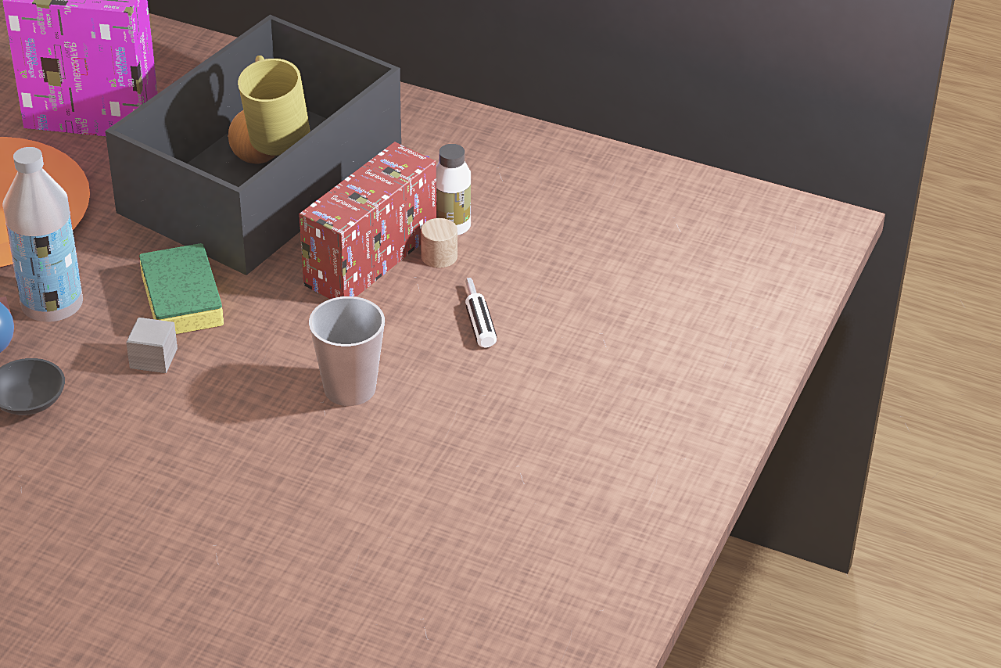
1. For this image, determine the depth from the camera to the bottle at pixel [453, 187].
2.45m.
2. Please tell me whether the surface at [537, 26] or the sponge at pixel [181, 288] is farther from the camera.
The surface at [537, 26].
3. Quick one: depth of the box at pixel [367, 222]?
2.37m.
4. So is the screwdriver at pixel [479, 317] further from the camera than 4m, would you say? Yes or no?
No.
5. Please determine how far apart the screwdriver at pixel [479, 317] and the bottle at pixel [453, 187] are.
0.18m.
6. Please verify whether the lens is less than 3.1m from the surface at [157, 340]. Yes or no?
Yes.
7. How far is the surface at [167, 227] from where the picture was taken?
2.48m.
